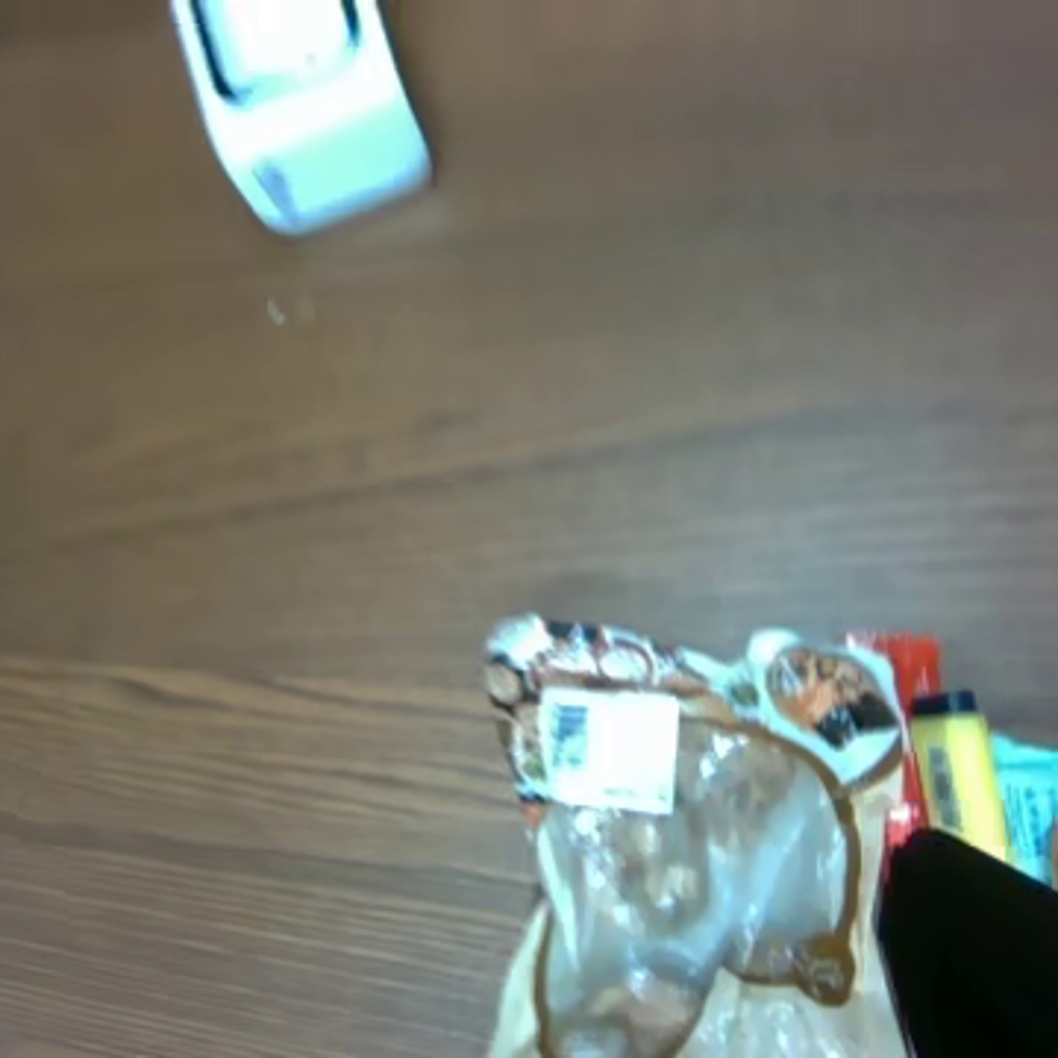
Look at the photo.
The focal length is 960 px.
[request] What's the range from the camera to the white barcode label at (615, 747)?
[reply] 13.3 inches
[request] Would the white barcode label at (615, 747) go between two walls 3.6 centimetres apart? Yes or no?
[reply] no
